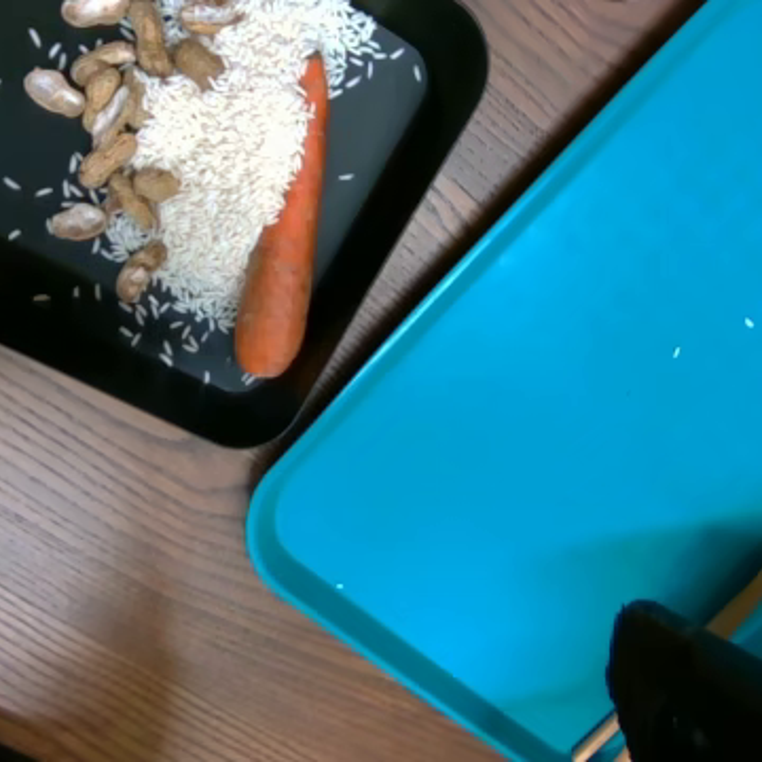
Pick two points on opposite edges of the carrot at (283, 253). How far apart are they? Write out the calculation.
Physical size ≈ 12.6 cm
Edge pixels: (261, 374), (319, 58)
Apparent size = √((319 − 261)² + (374 − 58)²) = 321 px
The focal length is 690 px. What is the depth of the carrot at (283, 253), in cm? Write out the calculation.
Distance from the camera = focal length × physical size / apparent size = 690 × 12.6 / 321 = 27.1 cm
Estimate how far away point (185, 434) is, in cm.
32.2
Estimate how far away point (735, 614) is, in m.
0.381
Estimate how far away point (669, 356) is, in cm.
32.9
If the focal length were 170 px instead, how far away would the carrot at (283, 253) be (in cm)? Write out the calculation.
Distance from the camera = focal length × physical size / apparent size = 170 × 12.6 / 321 = 6.7 cm
